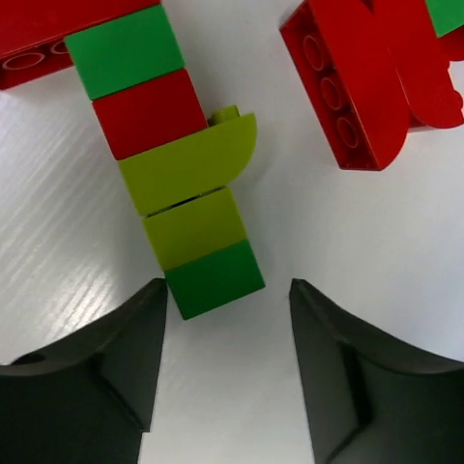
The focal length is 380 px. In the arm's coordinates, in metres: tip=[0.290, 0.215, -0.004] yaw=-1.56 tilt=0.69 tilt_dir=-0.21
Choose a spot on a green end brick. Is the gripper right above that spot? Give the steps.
Green end brick: at (121, 53)
Going straight down, the gripper lands at: (227, 291)
Error right in the picture: about -0.034 m
Error up in the picture: about 0.082 m
Picture right, in the arm's axes = (cos(yaw), sin(yaw)) = (cos(-1.56), sin(-1.56)) = (0.011, -1.000)
Picture up, in the arm's axes = (-sin(yaw), cos(yaw)) = (1.000, 0.011)
Move = error right * picture right + error up * picture up = -0.034 * (0.011, -1.000) + 0.082 * (1.000, 0.011) = (0.082, 0.035) m
Target = tip + move = (0.290, 0.215) + (0.082, 0.035) = (0.372, 0.250) m
Distance to move = sqrt(0.082^2 + 0.035^2) = 0.089 m
Lined up (within 0.02 m)? 0.089 >= 0.02, so no
